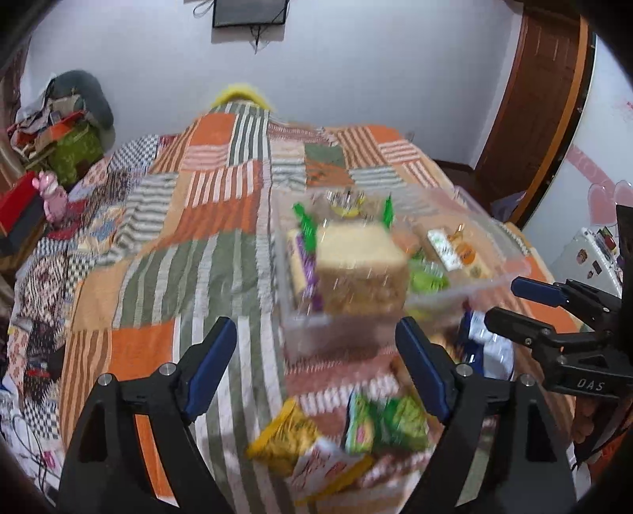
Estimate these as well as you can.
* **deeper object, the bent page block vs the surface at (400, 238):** Not in this picture.
